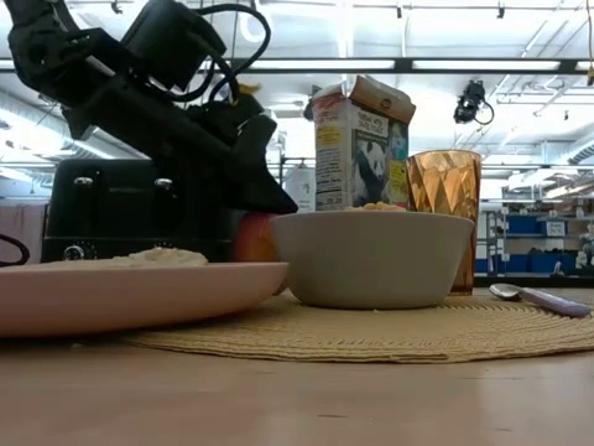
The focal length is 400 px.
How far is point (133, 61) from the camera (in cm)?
35.7
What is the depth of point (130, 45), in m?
0.354
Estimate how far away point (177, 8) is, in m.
0.354
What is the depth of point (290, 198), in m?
0.438
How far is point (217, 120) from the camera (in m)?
0.389
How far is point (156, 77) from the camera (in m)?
0.364
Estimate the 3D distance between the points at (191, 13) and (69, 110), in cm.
13.5
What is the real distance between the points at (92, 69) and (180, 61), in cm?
8.1
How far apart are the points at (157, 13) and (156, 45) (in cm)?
3.0
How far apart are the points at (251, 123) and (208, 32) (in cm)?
11.0
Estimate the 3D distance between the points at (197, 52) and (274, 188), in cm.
14.5
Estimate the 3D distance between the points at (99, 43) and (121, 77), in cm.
3.2
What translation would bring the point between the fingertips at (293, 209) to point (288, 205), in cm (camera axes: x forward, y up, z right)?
-1.2, 0.5, -0.3
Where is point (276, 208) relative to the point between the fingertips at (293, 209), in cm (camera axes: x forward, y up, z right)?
-2.0, 0.1, -1.5
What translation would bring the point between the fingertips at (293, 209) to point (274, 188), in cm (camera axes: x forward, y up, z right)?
-2.6, 2.1, -1.7
